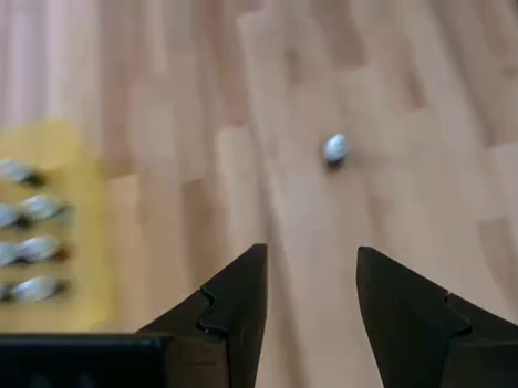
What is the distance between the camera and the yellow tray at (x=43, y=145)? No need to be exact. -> 38 cm
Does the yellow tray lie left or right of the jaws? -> Left
